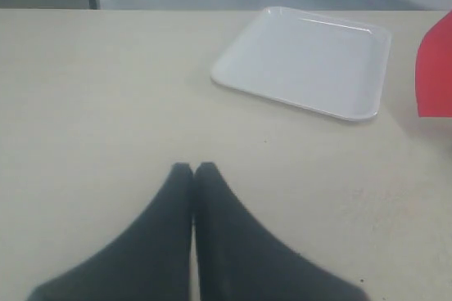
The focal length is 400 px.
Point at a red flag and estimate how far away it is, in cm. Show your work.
Pixel: (442, 74)
Opposite edges: (437, 22), (437, 116)
Size in pixels = 116 - 22 = 94 px
True size ≈ 9.1 cm
Distance = focal length × true size / size in pixels = 400 × 9.1 / 94 = 38.7 cm
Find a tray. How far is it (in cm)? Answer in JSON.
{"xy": [304, 60], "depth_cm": 53.1}
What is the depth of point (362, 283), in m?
0.286
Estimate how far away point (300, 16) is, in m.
0.636
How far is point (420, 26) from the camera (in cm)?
63.2
